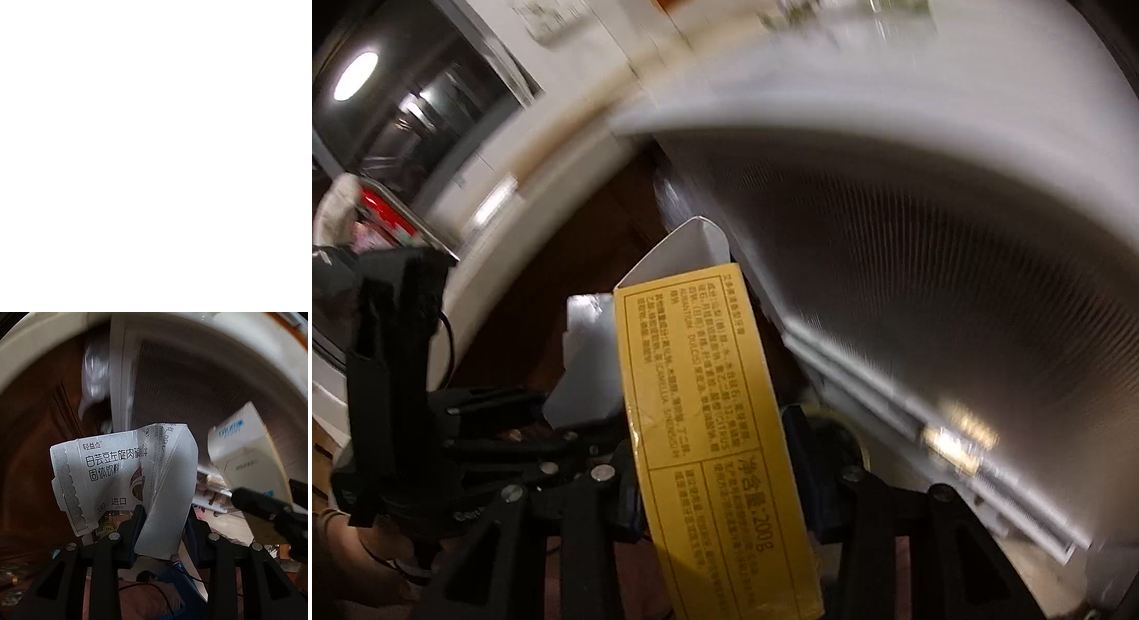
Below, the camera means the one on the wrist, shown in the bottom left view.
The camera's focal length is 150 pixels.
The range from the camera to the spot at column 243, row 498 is 107 mm.
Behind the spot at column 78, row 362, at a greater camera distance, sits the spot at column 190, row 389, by 51 mm.
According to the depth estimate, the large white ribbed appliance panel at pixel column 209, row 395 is 186 mm from the camera.
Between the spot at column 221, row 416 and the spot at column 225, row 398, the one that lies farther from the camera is the spot at column 221, row 416.
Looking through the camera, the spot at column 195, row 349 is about 124 mm away.
